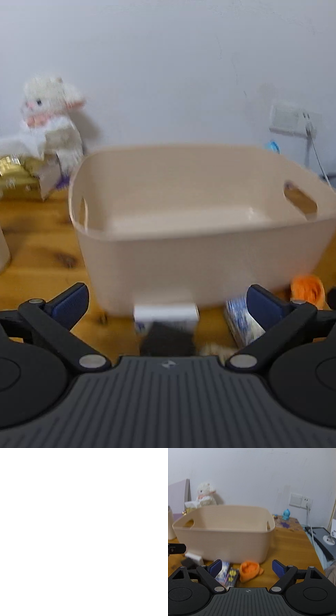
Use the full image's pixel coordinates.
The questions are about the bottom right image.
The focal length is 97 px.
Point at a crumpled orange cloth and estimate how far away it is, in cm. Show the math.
Pixel: (249, 570)
Endpoints: (239, 574), (259, 564)
Size in the image = sqrt((259 - 239)**2 + (574 - 564)**2) = 22 px
Physical size ~ 5.5 cm
Distance from the camera = focal length * physical size / size in the image = 97 * 5.5 / 22 = 24.2 cm
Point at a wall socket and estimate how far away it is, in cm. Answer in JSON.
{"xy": [305, 502], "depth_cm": 54.5}
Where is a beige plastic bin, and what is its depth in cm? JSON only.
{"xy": [223, 533], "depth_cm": 19.6}
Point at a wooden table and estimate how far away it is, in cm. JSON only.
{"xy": [290, 546], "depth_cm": 35.2}
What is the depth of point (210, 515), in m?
0.381
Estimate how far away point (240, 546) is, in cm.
21.8
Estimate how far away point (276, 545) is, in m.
0.357
